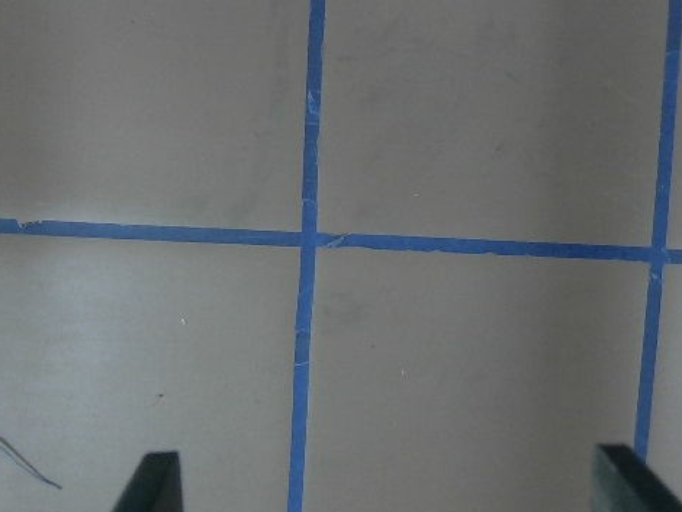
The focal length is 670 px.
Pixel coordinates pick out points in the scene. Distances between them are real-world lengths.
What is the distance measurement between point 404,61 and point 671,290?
24.2 cm

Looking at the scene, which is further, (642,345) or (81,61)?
(642,345)

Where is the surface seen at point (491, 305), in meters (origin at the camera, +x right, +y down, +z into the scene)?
(0.102, 0.033, 0.461)

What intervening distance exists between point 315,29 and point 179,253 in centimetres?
17.3

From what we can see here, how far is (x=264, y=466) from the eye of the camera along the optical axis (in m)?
0.469

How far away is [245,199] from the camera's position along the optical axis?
1.455 feet

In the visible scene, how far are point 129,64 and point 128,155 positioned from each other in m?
0.059

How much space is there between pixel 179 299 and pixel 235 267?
0.143 ft

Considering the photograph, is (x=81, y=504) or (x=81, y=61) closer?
(x=81, y=61)

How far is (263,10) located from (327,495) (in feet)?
1.084

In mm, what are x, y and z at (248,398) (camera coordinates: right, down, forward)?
(-63, 96, 462)

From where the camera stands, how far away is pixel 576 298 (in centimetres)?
46.2

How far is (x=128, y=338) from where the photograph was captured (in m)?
0.453

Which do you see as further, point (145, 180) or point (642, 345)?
point (642, 345)

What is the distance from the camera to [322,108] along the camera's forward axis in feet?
1.435

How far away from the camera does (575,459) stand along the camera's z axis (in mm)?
478

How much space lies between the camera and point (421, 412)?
0.469 m

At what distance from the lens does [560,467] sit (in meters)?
0.479

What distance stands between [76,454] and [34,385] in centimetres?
5.5

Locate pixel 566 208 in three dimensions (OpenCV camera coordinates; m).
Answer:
(0.153, -0.033, 0.454)

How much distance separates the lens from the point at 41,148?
17.05 inches
